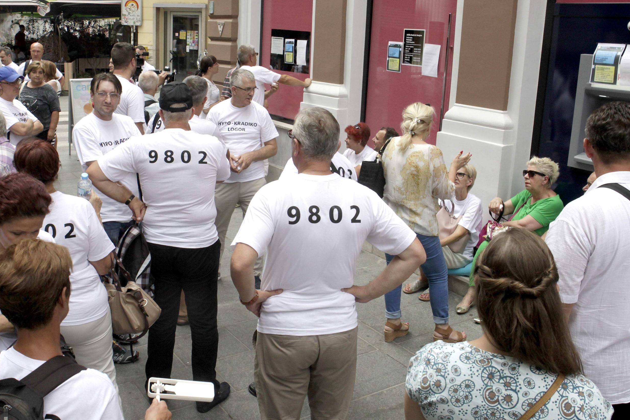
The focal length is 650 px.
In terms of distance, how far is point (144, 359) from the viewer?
174 inches

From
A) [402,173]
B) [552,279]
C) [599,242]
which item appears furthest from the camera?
[402,173]

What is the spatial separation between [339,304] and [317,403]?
0.46m

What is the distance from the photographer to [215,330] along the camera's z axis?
3.80 meters

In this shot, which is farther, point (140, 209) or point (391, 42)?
point (391, 42)

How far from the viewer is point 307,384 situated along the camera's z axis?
110 inches

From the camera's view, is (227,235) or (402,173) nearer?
(402,173)

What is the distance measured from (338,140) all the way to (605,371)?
1.37m

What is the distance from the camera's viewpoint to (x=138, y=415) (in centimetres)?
373

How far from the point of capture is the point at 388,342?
4827mm

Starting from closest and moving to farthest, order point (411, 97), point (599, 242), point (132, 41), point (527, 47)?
1. point (599, 242)
2. point (527, 47)
3. point (411, 97)
4. point (132, 41)

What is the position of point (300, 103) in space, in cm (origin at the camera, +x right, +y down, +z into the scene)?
(-20, -144, 867)

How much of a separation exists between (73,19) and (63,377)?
20.4 metres

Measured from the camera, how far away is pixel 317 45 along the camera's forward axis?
801 cm

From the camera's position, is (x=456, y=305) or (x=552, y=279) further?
(x=456, y=305)

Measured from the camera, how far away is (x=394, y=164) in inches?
176

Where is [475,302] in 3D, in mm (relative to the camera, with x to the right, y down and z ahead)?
(432, 248, 1819)

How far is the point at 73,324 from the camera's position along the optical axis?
9.01 ft

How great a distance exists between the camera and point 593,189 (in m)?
2.62

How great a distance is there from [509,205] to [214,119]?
2.45m

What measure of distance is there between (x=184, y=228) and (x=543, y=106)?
134 inches

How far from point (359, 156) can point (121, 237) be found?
199 centimetres

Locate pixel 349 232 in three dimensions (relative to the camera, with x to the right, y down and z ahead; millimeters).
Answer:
(135, 91, 2668)
